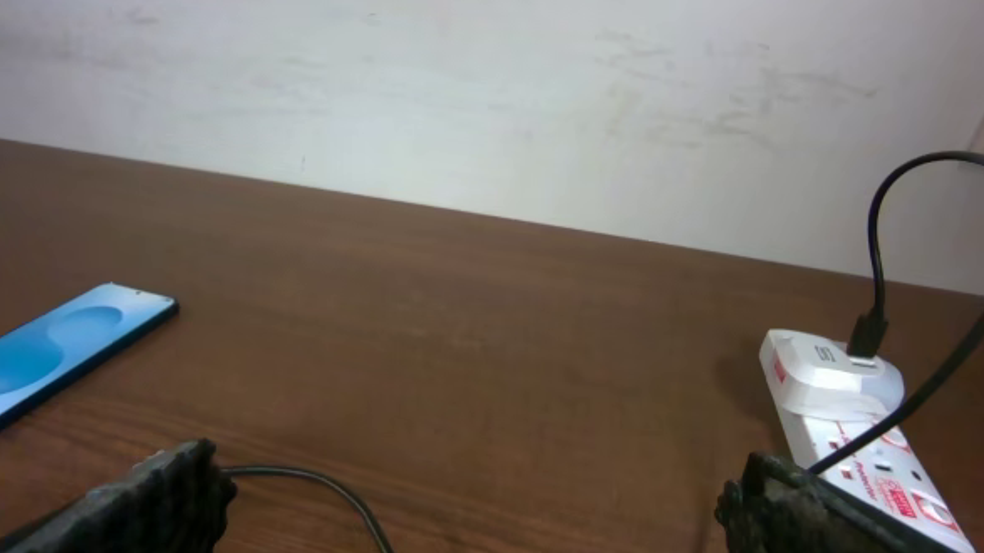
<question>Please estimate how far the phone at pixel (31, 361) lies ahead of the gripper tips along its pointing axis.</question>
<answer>21.9cm.</answer>
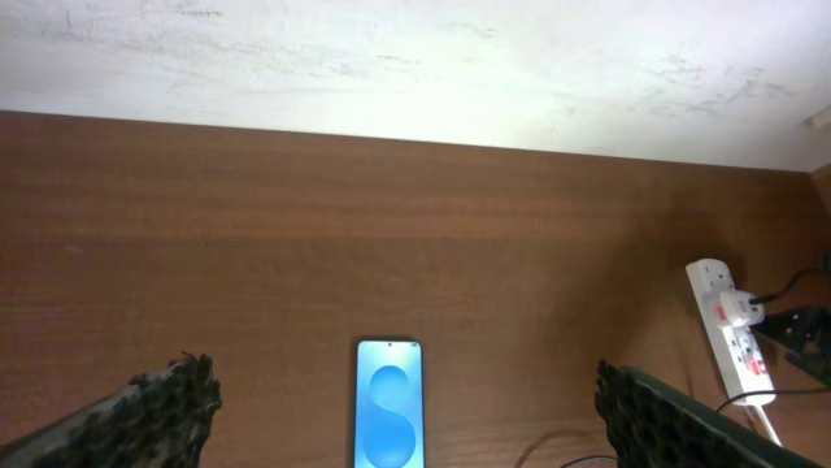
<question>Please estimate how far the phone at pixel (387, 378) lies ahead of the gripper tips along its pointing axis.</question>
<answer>27.5cm.</answer>
